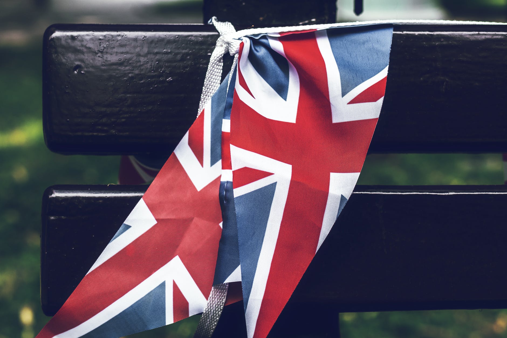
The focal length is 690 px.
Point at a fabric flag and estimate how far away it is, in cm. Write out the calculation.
Position in the image: (298, 150)
Opposite edges: (250, 335), (329, 28)
Span in pixels = sqrt((329 - 250)**2 + (335 - 28)**2) = 317 px
Actual span ~ 21.8 cm
Distance from the camera = focal length * actual span / span in pixels = 690 * 21.8 / 317 = 47.5 cm
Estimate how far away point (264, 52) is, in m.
0.48
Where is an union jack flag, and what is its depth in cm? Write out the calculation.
Position in the image: (156, 247)
Opposite edges: (102, 336), (225, 81)
Span in pixels = sqrt((225 - 102)**2 + (336 - 81)**2) = 283 px
Actual span ~ 19.6 cm
Distance from the camera = focal length * actual span / span in pixels = 690 * 19.6 / 283 = 47.8 cm
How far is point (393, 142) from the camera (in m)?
0.50
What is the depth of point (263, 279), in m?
0.47
